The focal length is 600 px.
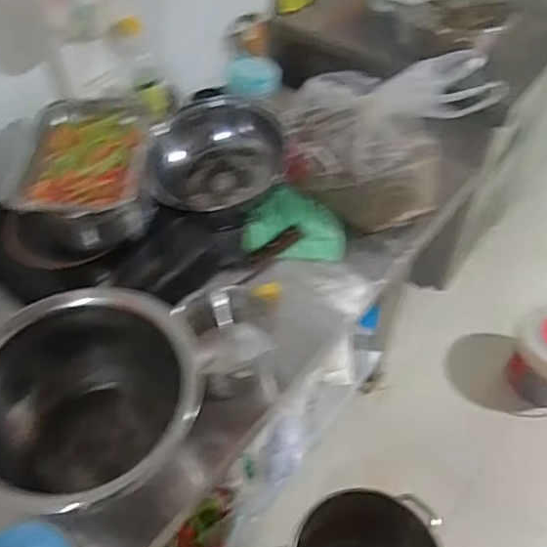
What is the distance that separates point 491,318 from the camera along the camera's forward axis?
196.4 cm

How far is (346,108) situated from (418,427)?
3.528 ft

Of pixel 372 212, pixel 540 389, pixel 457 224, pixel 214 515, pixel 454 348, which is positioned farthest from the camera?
pixel 454 348

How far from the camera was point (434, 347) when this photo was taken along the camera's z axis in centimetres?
183.1

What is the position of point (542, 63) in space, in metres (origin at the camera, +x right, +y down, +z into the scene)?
(0.580, -0.453, 1.310)

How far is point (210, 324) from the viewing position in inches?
35.61

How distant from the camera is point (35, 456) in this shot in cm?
79.2

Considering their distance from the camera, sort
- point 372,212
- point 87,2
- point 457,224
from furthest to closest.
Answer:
point 457,224 > point 372,212 > point 87,2

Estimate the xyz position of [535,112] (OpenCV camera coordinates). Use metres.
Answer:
(0.637, -0.390, 1.474)

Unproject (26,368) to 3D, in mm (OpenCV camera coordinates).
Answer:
(-337, 130, 810)

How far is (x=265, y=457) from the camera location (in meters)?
1.35

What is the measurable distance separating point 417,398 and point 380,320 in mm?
386

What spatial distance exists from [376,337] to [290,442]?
15.33 inches

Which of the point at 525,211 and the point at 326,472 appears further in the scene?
the point at 525,211

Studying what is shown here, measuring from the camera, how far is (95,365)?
0.81m

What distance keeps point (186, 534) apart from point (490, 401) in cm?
100.0

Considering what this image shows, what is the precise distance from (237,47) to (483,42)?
1.690ft

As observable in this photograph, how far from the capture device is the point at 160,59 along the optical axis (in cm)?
118.4

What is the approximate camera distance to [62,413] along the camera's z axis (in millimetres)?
812

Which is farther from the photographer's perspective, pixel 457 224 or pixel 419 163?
pixel 457 224

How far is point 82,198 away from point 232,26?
25.99 inches

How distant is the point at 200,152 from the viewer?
1.13 meters
